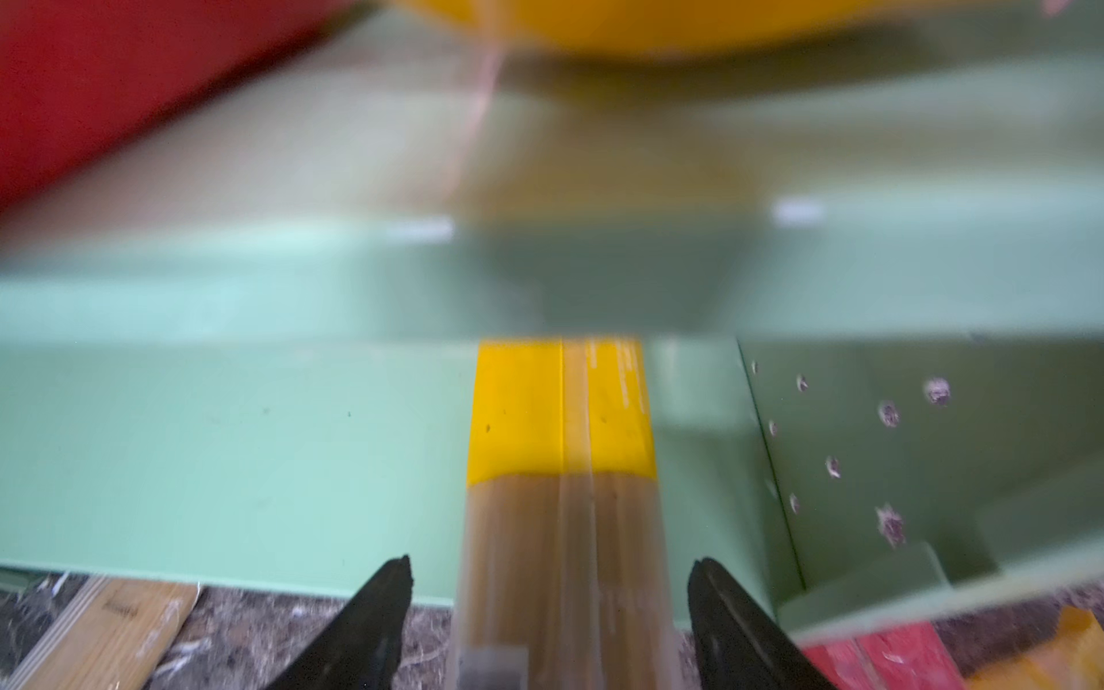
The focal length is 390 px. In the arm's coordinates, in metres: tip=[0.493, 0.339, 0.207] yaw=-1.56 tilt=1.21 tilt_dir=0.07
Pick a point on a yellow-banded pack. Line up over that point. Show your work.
Yellow-banded pack: pixel (562, 417)
Where the gripper would land: (555, 600)
Gap right in the image ≈ 0.005 m
Gap up in the image ≈ 0.057 m
Image right, in the arm's axes = (cos(yaw), sin(yaw)) = (cos(-1.56), sin(-1.56)) = (0.011, -1.000)
Image up, in the arm's axes = (-sin(yaw), cos(yaw)) = (1.000, 0.011)
Move = gap right × image right + gap up × image up = 0.005 × (0.011, -1.000) + 0.057 × (1.000, 0.011) = (0.057, -0.004) m
New position = tip + move = (0.493, 0.339) + (0.057, -0.004) = (0.550, 0.335) m
Length of the move = √(0.057² + (-0.004)²) = 0.057 m
Lined up before moving (within 0.02 m)? 0.057 ≥ 0.02, so no
